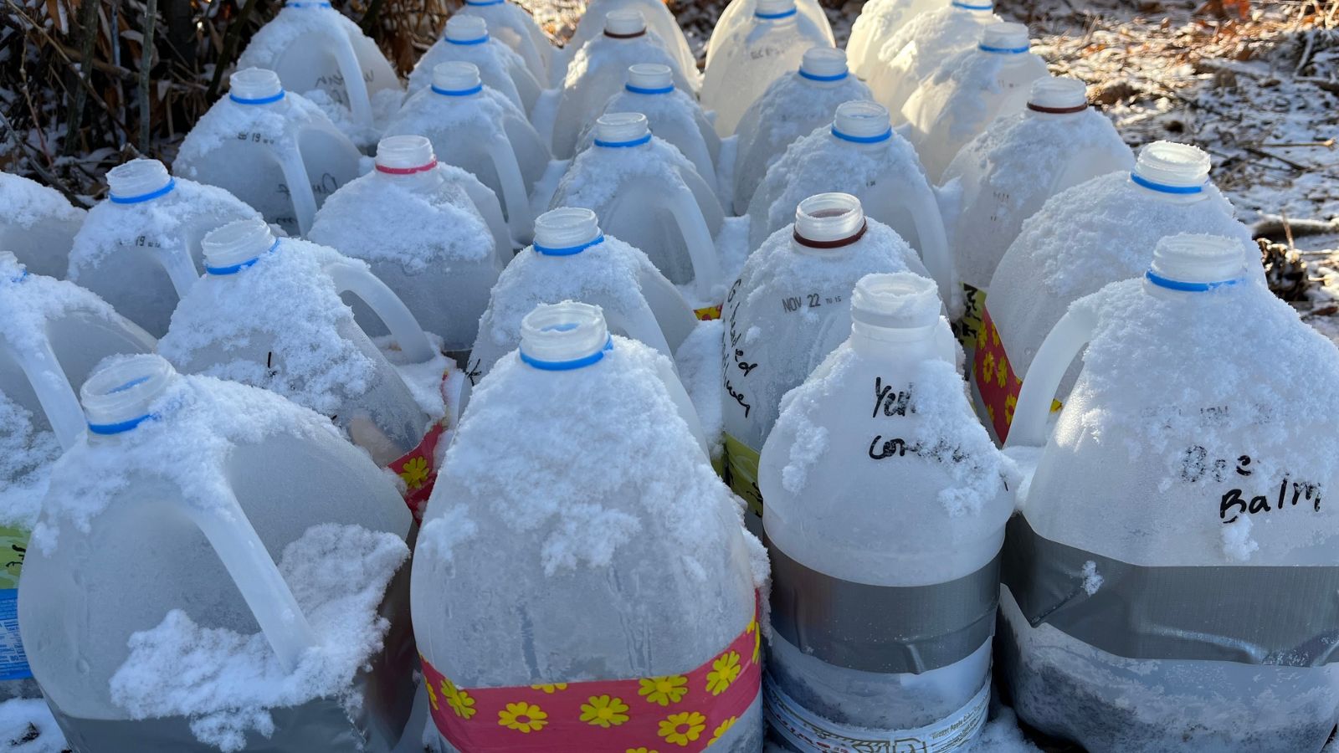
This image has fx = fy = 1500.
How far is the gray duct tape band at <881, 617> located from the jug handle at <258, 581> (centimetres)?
about 28.3 cm
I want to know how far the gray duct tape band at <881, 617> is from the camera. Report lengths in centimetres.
about 69.7 cm
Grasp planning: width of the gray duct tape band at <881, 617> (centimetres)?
about 3.9 cm
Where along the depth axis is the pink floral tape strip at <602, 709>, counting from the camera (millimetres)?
about 669 mm
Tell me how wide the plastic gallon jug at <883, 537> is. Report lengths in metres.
about 0.109 m
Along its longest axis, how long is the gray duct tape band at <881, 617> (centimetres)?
about 10.5 cm
